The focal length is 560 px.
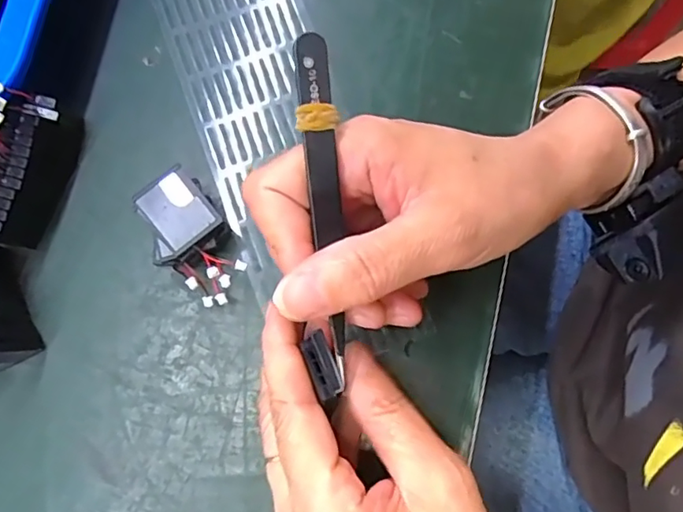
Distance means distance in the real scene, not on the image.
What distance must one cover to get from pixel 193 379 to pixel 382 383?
9.1 centimetres

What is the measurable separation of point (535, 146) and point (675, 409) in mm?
162

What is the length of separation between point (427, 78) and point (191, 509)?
22.6 cm

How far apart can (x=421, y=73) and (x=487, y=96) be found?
35mm

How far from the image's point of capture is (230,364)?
0.253 metres

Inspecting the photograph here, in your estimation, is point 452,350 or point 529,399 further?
point 529,399

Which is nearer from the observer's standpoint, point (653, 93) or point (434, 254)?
point (434, 254)

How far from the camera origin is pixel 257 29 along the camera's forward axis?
11.12 inches

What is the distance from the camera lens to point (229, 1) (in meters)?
0.286

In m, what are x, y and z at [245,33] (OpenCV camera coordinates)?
(-0.048, -0.111, 0.282)

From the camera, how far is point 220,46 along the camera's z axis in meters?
0.282

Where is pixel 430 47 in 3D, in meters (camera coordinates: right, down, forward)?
(0.045, -0.104, 0.282)

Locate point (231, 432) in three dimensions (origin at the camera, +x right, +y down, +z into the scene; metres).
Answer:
(-0.049, 0.078, 0.248)

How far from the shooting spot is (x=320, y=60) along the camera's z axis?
18.4cm

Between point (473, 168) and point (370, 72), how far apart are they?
107mm

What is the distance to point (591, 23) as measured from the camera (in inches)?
31.29

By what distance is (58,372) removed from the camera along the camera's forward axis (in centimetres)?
25.2

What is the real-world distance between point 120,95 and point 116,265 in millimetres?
84

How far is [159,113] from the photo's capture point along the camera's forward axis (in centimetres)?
27.4

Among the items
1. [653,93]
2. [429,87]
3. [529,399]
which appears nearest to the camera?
[653,93]

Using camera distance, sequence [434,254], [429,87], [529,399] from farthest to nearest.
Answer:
[529,399] > [429,87] > [434,254]

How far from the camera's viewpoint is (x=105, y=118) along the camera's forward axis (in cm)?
27.2

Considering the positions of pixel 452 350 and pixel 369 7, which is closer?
pixel 452 350
